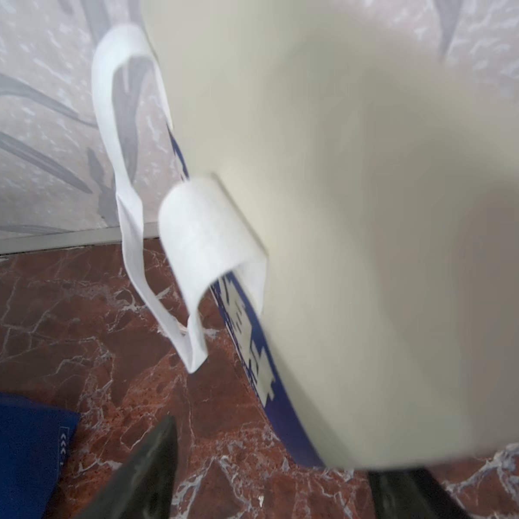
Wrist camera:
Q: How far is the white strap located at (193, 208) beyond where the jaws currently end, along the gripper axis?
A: 0.9 centimetres
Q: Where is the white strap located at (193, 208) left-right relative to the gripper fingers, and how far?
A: 2.0 centimetres left
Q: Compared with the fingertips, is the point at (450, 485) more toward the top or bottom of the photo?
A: bottom
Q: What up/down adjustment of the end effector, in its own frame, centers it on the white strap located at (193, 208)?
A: 6.6 centimetres up
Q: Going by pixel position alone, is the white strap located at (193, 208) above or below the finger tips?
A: above
